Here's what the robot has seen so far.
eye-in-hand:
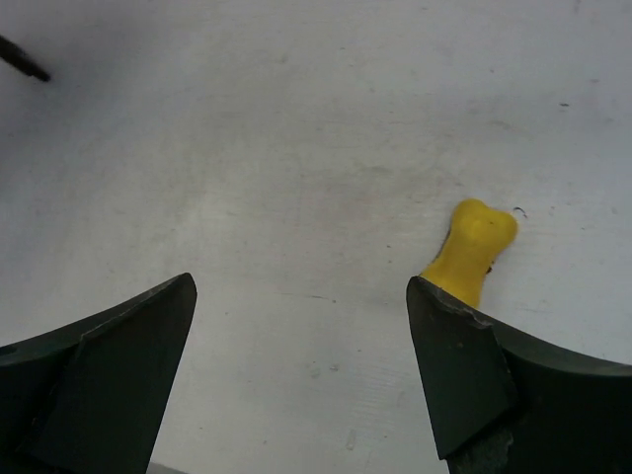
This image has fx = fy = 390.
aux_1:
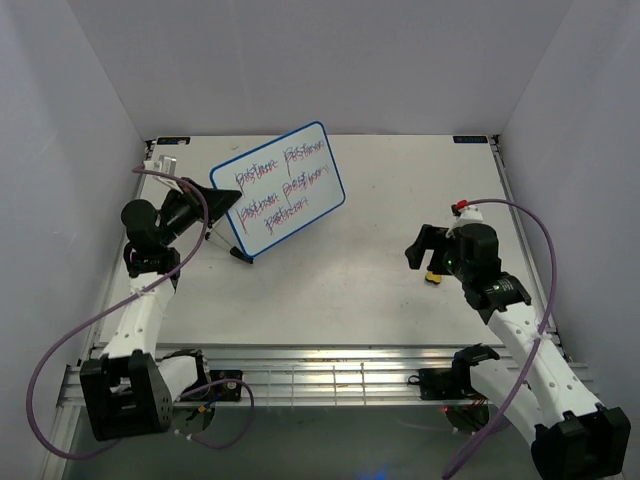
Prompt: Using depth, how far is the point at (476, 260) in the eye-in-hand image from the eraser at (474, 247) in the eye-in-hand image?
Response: 0.8 centimeters

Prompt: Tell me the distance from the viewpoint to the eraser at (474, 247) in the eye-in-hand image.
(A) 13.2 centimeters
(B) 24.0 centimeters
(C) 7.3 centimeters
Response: (B) 24.0 centimeters

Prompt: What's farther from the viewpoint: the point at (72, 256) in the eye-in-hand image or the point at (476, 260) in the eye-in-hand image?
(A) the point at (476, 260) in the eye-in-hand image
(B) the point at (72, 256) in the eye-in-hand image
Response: (B) the point at (72, 256) in the eye-in-hand image

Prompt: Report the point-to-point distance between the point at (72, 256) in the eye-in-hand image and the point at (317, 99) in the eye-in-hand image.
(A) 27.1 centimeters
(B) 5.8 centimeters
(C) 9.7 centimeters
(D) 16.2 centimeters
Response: (A) 27.1 centimeters

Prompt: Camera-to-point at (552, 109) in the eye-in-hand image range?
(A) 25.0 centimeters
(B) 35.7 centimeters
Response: (A) 25.0 centimeters

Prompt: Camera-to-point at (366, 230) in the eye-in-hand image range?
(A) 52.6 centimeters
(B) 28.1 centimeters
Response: (B) 28.1 centimeters

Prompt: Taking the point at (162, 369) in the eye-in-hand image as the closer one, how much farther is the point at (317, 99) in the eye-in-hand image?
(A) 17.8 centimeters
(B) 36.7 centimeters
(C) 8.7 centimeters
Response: (A) 17.8 centimeters

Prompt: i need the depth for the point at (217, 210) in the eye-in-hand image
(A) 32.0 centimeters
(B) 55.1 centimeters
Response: (A) 32.0 centimeters

